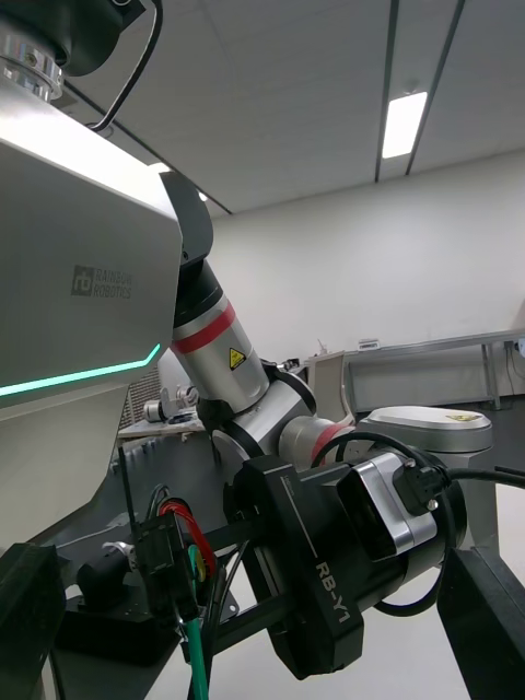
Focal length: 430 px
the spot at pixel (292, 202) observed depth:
17.6 ft
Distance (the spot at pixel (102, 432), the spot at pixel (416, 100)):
12.9 ft
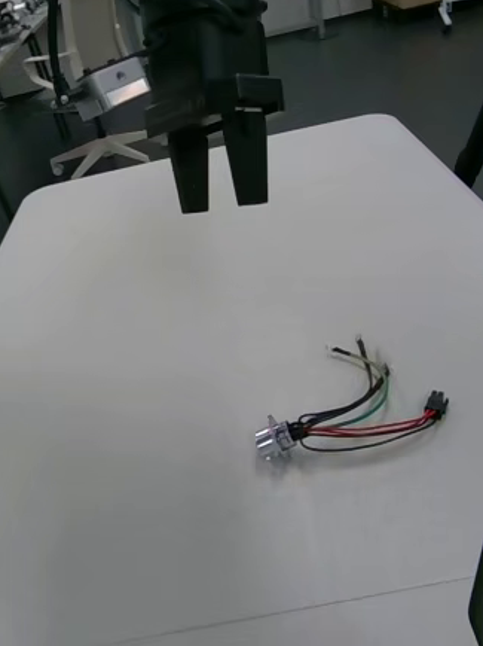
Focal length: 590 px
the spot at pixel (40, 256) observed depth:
3.0 ft
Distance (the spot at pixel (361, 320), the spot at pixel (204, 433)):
0.7 ft
